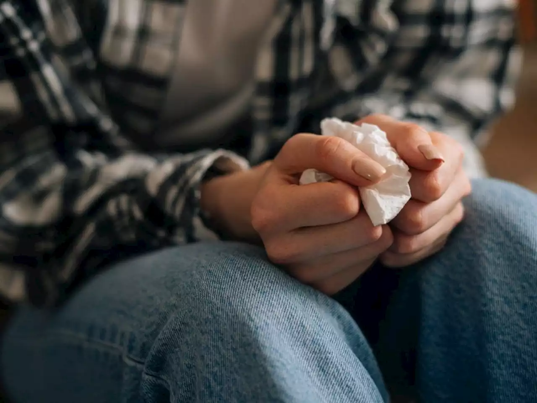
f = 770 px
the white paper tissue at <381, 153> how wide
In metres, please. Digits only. 0.060
